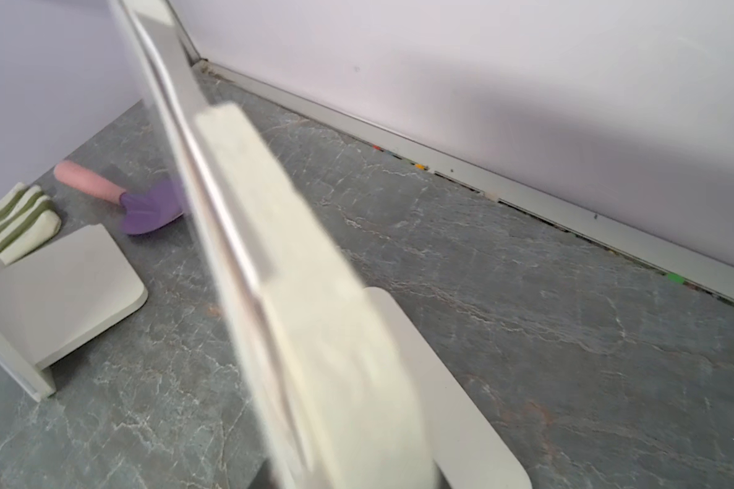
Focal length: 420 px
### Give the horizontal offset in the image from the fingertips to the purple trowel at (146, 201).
21 cm left.

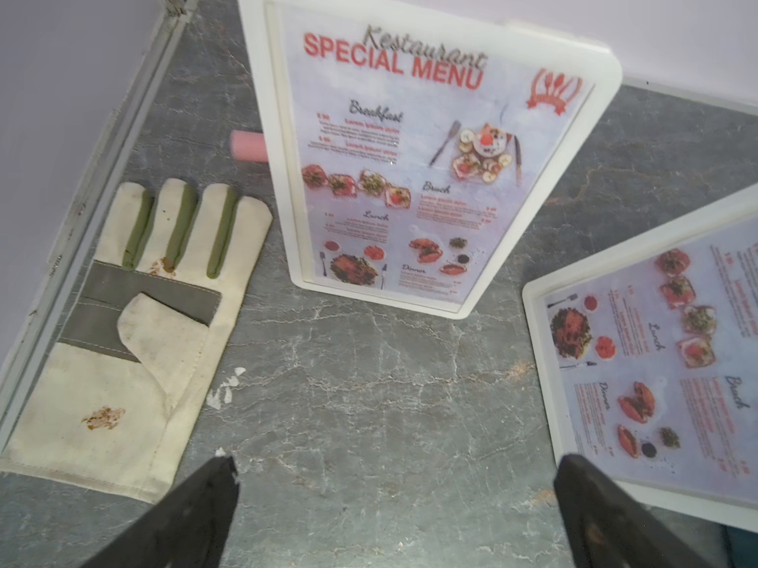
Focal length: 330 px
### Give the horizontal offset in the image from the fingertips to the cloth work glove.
21 cm left.

